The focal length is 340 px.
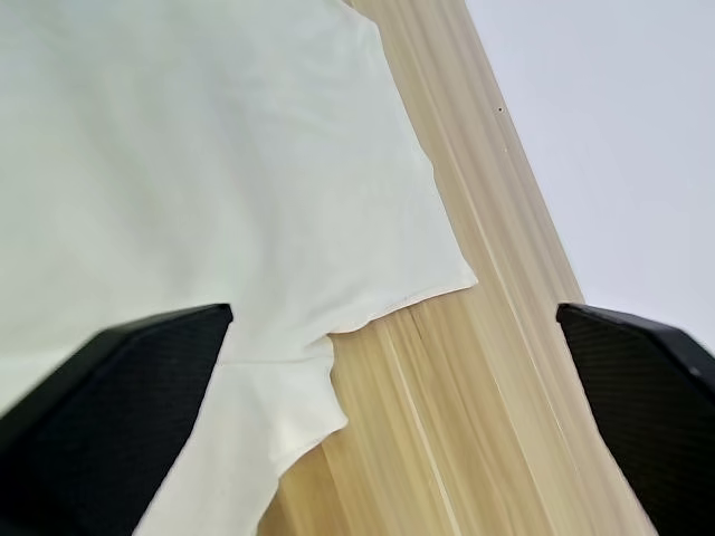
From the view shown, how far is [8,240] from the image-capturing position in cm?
13.0

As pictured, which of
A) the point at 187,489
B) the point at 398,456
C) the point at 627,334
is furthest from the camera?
the point at 398,456

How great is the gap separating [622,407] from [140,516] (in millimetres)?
99

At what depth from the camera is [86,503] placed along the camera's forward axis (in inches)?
2.19

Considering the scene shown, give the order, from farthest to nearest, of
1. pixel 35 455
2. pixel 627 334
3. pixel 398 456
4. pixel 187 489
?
pixel 398 456 → pixel 187 489 → pixel 627 334 → pixel 35 455

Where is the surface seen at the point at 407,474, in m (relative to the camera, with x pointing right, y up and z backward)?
(0.029, -0.123, -0.220)

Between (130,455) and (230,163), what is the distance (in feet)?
0.594

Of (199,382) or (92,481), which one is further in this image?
(199,382)

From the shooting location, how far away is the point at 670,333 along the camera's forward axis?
6.4 cm

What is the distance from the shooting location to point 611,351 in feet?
0.242

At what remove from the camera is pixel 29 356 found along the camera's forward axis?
0.437 ft

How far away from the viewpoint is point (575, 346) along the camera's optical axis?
0.090 m

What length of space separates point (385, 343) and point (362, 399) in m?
0.047

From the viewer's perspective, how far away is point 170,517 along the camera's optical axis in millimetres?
138

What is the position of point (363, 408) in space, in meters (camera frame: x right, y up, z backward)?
(0.001, -0.077, -0.213)

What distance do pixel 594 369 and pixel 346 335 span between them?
0.521ft

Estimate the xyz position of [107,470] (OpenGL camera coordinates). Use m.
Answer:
(-0.045, -0.033, -0.059)

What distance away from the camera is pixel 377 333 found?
0.246 metres

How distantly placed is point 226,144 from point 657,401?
0.229m

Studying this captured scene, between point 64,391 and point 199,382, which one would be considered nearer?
point 64,391

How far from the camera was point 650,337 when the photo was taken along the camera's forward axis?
0.063 m

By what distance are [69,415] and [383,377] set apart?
19.7cm
